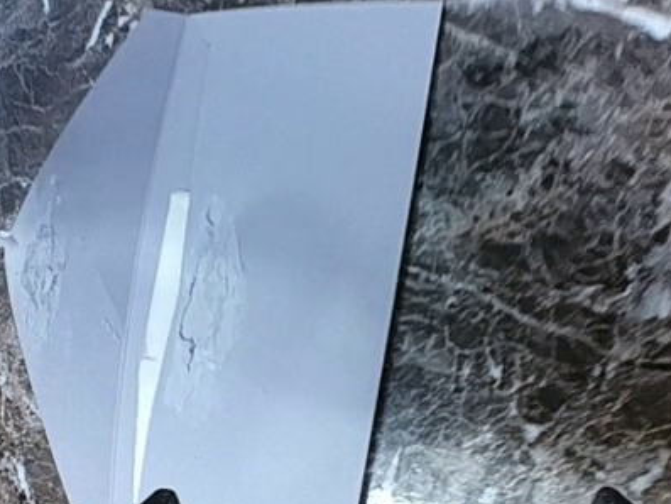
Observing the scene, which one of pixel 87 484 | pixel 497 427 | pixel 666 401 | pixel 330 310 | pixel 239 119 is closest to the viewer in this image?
pixel 666 401

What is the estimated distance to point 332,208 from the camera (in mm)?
187

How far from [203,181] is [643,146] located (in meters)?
0.151

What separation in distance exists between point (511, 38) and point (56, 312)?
19.8 centimetres

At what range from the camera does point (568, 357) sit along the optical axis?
0.503 ft

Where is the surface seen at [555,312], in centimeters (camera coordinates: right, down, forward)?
(6.2, 1.7, 15.6)

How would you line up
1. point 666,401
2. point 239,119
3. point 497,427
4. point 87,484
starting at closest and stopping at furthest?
1. point 666,401
2. point 497,427
3. point 239,119
4. point 87,484

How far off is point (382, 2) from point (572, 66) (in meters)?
0.069

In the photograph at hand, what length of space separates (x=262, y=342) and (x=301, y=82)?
0.297ft

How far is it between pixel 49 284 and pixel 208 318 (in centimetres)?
7.1

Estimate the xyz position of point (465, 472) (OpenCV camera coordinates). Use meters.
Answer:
(0.038, 0.067, 0.163)

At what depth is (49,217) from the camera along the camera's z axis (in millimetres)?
211

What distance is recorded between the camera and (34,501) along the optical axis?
248mm

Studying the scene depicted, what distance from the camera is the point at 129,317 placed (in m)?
0.220

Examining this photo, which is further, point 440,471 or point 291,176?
point 291,176

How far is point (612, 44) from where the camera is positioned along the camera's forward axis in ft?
0.503

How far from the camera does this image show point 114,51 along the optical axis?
0.795 feet

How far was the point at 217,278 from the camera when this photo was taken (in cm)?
20.4

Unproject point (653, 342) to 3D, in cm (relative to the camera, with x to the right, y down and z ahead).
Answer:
(8.8, 2.6, 14.3)

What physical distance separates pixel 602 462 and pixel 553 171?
0.086 meters

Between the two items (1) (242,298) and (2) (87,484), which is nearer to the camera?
(1) (242,298)

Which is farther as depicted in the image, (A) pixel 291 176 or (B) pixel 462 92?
(A) pixel 291 176

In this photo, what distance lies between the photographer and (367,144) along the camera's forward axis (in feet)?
0.604
